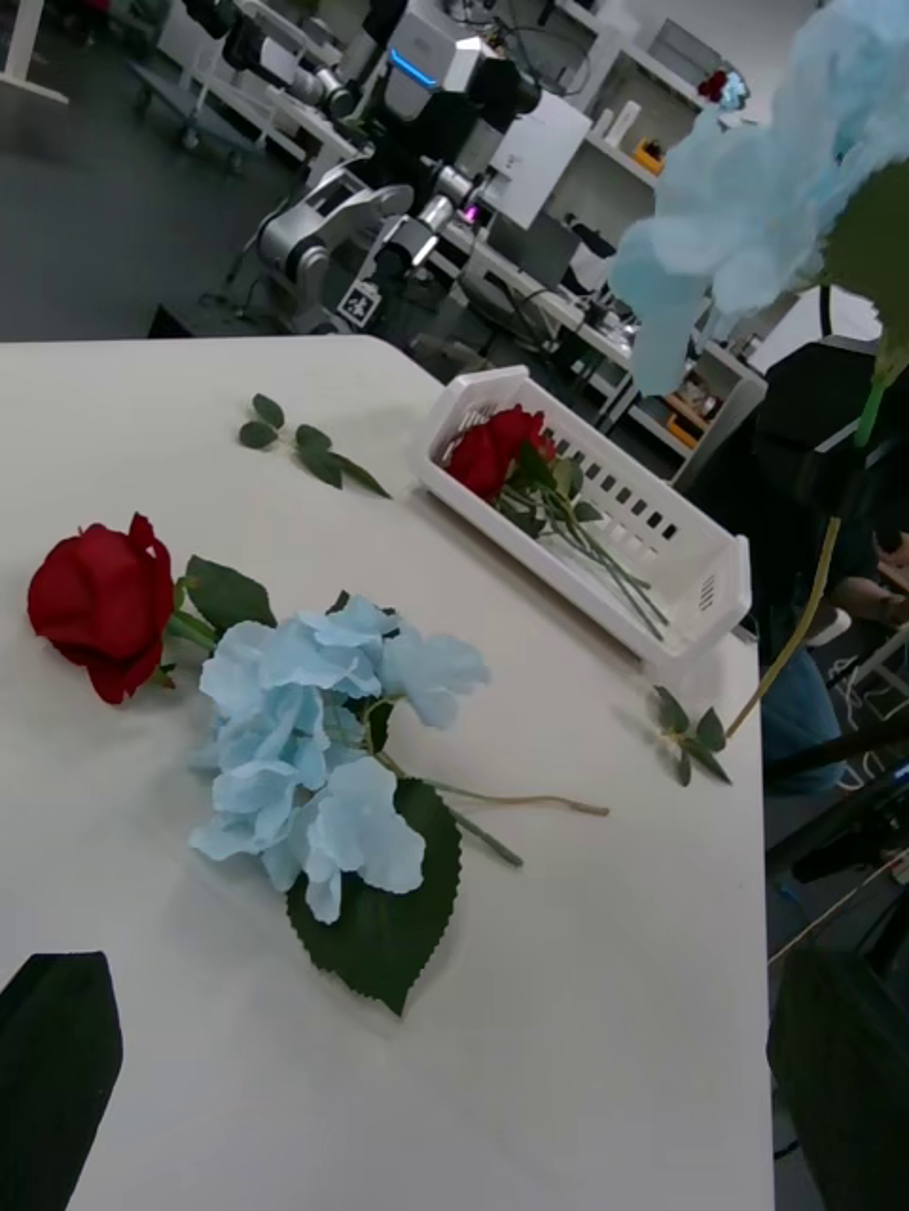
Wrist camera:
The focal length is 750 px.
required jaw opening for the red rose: 3 inches.
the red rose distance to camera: 14 inches.
